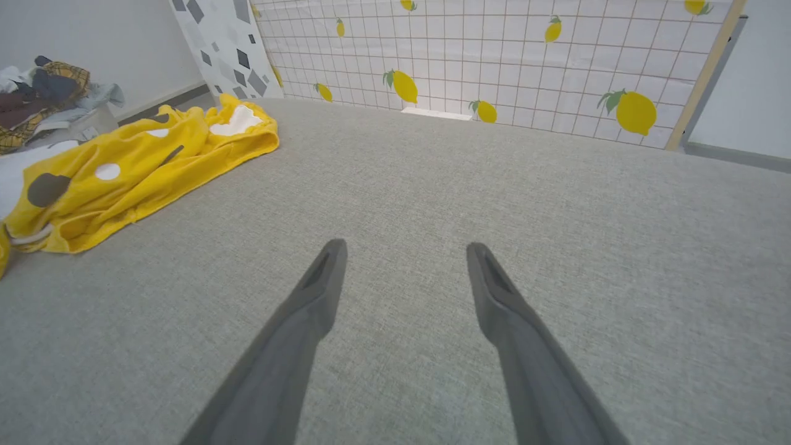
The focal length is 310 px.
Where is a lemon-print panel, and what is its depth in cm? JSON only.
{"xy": [556, 56], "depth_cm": 65.4}
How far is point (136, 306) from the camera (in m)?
0.19
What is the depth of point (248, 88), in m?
1.27
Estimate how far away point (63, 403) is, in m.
0.15
